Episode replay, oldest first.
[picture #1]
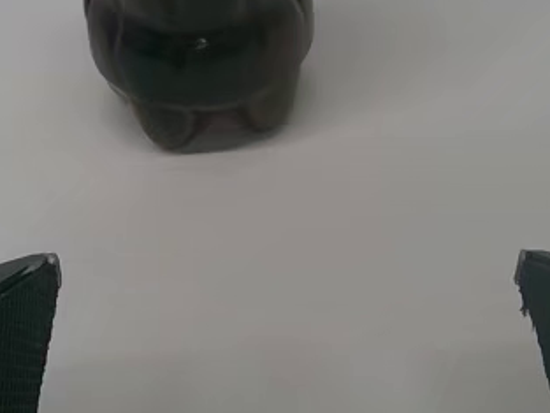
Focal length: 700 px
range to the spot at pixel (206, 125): 185mm
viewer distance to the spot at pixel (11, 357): 81mm
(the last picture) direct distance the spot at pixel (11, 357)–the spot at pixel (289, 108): 124mm
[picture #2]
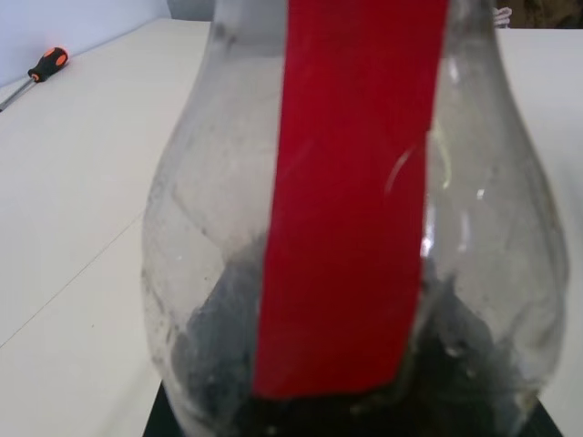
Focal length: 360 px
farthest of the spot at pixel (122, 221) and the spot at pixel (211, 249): the spot at pixel (122, 221)
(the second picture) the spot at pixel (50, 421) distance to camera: 182mm
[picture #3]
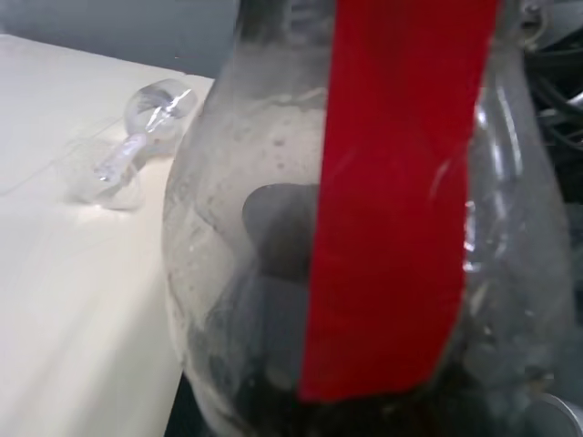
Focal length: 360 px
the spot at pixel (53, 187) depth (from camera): 343mm
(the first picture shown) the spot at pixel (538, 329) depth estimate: 99mm
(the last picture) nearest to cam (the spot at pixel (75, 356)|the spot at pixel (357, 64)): the spot at pixel (357, 64)
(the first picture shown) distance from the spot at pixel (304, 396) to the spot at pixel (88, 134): 100mm
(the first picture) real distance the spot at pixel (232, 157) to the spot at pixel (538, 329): 108mm
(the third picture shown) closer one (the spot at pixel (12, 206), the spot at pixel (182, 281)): the spot at pixel (182, 281)
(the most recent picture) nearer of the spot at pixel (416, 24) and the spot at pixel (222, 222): the spot at pixel (416, 24)
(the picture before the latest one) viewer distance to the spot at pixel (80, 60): 635mm
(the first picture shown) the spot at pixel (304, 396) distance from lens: 141mm
